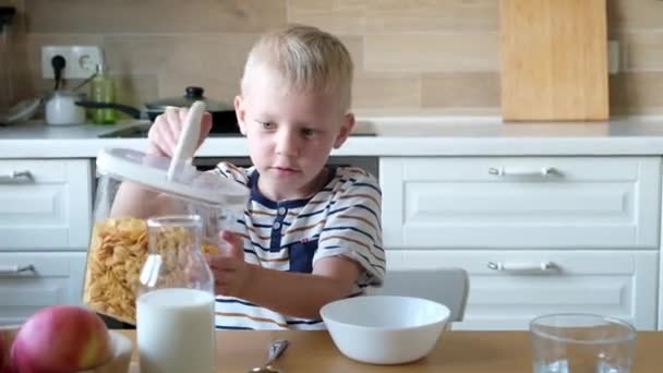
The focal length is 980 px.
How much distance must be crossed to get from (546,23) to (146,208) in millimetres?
1865

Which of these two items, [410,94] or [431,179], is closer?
[431,179]

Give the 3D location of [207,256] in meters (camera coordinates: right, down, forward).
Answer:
(-0.13, 0.07, 1.03)

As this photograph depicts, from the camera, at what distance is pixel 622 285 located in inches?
93.5

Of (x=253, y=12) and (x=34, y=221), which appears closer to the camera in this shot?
(x=34, y=221)

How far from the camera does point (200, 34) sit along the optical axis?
2857 millimetres

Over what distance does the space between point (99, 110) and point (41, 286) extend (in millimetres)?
607

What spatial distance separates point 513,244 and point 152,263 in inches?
60.4

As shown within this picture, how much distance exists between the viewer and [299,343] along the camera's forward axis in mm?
1135

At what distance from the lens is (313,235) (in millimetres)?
1412

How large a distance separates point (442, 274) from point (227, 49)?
1.39 meters

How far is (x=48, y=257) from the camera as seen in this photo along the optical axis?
2389 millimetres

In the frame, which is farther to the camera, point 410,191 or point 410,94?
point 410,94

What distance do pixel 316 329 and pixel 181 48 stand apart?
1.74 meters

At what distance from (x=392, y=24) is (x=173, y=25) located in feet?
2.07

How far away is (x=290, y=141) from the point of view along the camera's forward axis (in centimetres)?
125

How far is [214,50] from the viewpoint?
2857 millimetres

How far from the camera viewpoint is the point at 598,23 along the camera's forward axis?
270 centimetres

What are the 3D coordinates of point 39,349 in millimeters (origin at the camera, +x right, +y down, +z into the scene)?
(-252, 141, 851)

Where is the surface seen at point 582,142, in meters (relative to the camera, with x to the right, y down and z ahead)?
(0.59, -0.10, 2.29)

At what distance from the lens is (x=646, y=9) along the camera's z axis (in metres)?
2.81
